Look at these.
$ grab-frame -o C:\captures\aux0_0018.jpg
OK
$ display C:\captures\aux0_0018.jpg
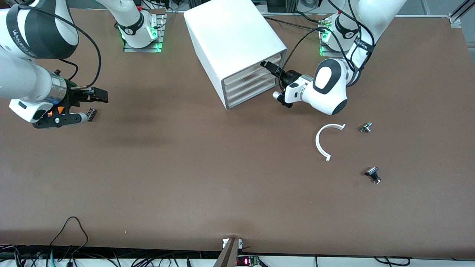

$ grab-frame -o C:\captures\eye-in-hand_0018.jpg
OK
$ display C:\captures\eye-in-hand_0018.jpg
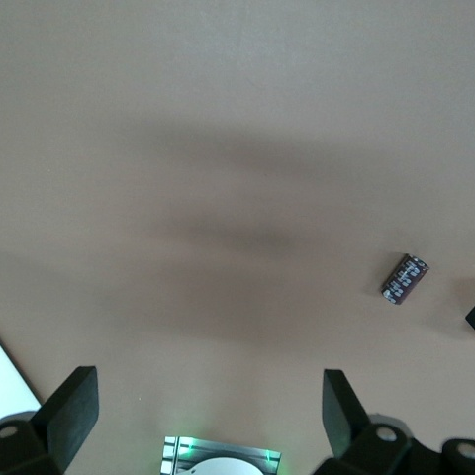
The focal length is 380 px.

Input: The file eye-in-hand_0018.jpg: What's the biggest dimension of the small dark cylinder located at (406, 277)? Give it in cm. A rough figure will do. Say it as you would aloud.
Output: six centimetres
